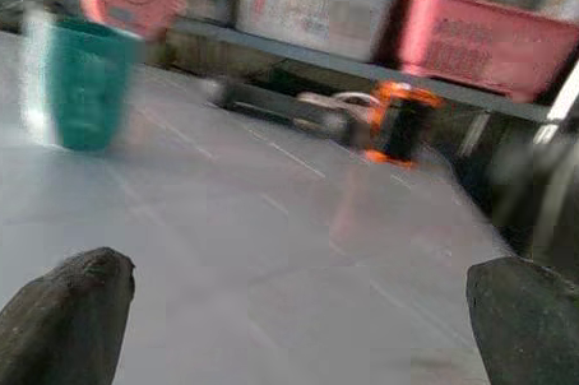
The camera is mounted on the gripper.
Taking its longest dimension, the red basket at 492,38 measures about 0.263m.
Seen from the camera, the red basket at 492,38 lies at a depth of 0.770m.
